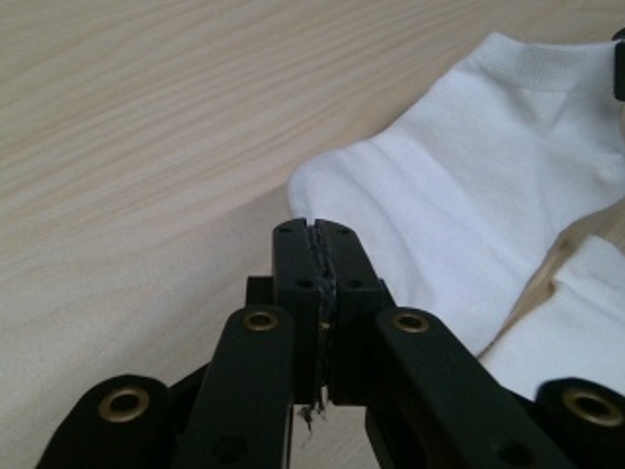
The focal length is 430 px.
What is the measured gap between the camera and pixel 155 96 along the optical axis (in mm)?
188

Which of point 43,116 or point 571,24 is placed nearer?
point 43,116

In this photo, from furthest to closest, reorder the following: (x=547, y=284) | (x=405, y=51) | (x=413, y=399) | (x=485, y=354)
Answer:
(x=405, y=51) → (x=547, y=284) → (x=485, y=354) → (x=413, y=399)

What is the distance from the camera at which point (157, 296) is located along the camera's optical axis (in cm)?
14.3

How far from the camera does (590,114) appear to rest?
0.606ft

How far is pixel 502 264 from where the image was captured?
0.18 meters

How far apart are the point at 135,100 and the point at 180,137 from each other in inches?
1.14

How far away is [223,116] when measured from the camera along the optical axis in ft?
0.63

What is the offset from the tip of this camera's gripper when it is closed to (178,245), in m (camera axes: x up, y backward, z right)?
(0.004, -0.041, -0.049)

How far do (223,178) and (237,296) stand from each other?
0.05 metres

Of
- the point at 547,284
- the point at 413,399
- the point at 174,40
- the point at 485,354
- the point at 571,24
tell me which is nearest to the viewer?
the point at 413,399

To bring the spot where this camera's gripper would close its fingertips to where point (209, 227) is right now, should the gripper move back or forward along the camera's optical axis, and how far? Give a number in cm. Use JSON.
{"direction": "forward", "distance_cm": 4.7}

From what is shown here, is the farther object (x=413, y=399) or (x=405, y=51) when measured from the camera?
(x=405, y=51)

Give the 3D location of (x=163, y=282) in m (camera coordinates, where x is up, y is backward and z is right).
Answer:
(-0.017, -0.146, -0.053)

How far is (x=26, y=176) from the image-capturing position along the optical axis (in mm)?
152

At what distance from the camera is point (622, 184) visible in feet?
0.61

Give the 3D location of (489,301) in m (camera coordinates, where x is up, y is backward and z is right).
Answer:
(-0.026, -0.171, 0.068)

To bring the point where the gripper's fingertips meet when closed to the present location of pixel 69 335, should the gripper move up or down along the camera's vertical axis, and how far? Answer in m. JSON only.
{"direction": "down", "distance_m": 0.025}

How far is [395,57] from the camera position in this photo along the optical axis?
0.805 feet

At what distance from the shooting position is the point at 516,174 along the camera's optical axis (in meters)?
0.19

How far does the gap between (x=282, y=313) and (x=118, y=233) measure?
10.3cm

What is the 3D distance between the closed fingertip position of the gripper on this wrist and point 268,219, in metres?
0.06

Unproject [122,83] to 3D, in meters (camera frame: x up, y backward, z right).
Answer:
(0.070, -0.187, -0.087)

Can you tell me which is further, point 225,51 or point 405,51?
point 405,51

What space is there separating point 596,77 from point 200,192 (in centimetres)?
16.3

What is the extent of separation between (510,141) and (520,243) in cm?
4.4

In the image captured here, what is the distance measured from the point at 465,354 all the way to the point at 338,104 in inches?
6.73
